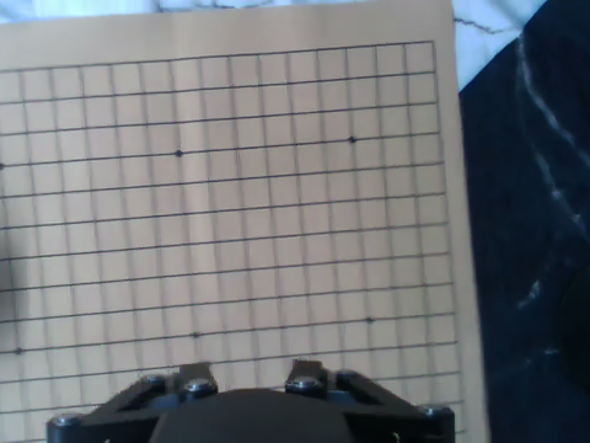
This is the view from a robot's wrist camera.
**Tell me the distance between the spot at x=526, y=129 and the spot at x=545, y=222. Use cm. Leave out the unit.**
4.9

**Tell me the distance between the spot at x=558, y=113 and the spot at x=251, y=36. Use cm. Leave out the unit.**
16.6

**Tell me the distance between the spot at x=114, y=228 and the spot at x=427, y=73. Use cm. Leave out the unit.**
17.9

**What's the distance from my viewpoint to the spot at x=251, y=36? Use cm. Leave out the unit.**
28.2

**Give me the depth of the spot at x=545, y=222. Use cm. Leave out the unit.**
30.3

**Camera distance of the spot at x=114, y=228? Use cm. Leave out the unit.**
27.9

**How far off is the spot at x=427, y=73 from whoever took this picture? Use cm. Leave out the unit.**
29.2

